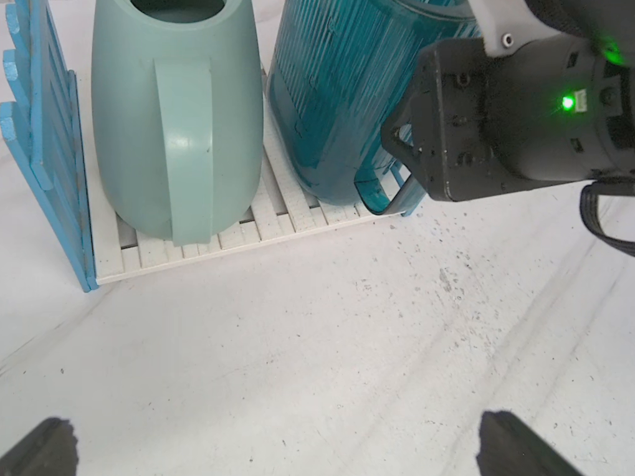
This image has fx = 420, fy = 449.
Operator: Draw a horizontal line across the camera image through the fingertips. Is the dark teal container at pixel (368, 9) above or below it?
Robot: In the camera image, the dark teal container at pixel (368, 9) is above the fingertips.
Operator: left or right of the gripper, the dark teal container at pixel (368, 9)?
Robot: I'm going with right.
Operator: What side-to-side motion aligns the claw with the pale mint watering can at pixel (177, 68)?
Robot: Estimate: 1.6 inches to the left.
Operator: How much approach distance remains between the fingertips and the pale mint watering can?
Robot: That'd be 6.1 inches.
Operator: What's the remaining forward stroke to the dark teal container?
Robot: 7.0 inches or so.
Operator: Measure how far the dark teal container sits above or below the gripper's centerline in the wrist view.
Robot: It's 2.7 inches up.
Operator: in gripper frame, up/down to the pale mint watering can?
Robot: Estimate: 1.7 inches up.
